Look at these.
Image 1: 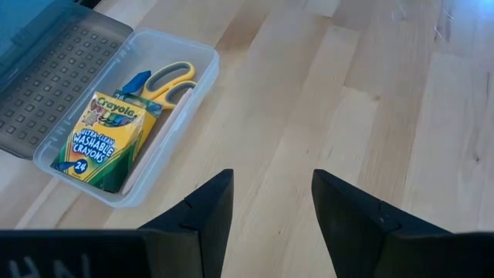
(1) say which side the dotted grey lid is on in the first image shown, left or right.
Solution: Left.
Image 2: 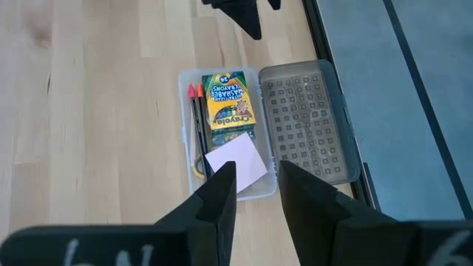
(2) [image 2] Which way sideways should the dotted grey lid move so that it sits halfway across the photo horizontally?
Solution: Left.
